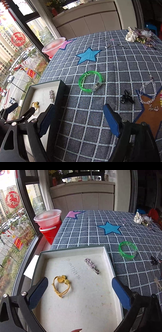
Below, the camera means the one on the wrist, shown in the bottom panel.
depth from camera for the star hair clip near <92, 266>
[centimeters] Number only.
20.6
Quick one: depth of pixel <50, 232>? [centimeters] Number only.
94.1
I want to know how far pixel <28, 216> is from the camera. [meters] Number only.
0.832
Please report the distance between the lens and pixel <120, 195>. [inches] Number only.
35.8
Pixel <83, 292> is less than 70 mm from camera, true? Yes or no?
No.
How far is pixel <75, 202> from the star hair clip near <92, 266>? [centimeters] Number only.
134.2
